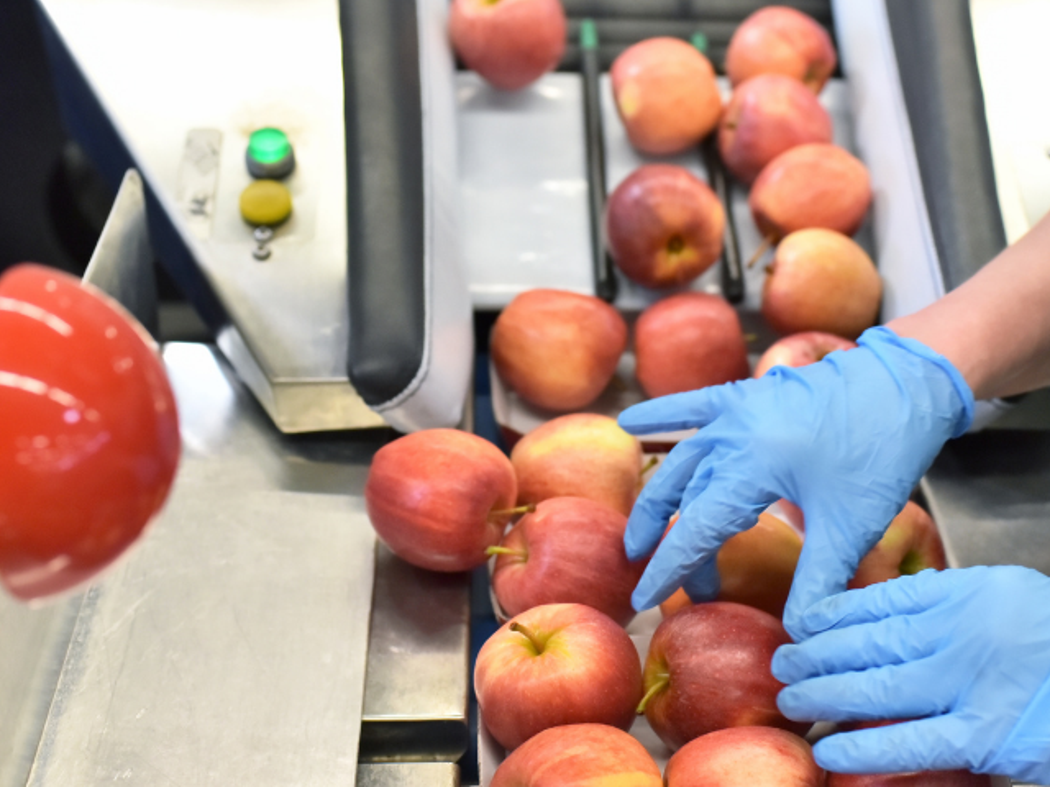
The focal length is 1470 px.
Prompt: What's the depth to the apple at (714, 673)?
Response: roughly 65.6 cm

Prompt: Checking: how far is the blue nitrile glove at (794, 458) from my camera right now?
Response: roughly 68.8 cm

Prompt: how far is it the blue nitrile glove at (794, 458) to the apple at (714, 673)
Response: roughly 10.6 cm

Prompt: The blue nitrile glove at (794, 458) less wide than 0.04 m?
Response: no

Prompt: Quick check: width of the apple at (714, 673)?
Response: roughly 7.6 cm

